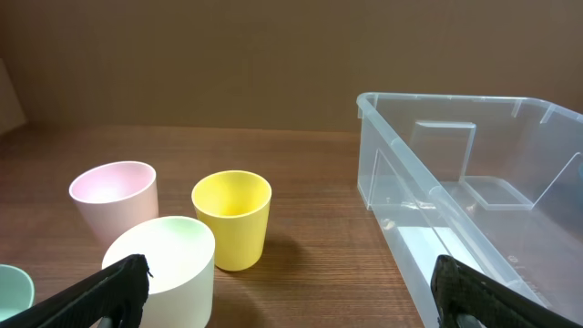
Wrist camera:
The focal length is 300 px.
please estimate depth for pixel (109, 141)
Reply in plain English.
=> The depth of pixel (109, 141) is 54.9 cm.
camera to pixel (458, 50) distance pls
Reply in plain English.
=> Looking through the camera, pixel (458, 50) is about 54.9 cm away.
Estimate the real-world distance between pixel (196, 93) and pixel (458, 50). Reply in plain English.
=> The real-world distance between pixel (196, 93) and pixel (458, 50) is approximately 50.9 cm.
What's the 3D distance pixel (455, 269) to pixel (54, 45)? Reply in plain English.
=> As the crow flies, pixel (455, 269) to pixel (54, 45) is 71.4 cm.
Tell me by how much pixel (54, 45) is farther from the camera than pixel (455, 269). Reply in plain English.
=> Taking pixel (455, 269) as the reference, pixel (54, 45) is farther away by 45.9 cm.
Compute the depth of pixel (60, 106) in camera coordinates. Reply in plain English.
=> The distance between the lens and pixel (60, 106) is 59.8 cm.
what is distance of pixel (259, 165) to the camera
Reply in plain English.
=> Pixel (259, 165) sits 49.6 cm from the camera.
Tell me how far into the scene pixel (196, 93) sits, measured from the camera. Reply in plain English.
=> The camera's distance to pixel (196, 93) comes out to 58.7 cm.
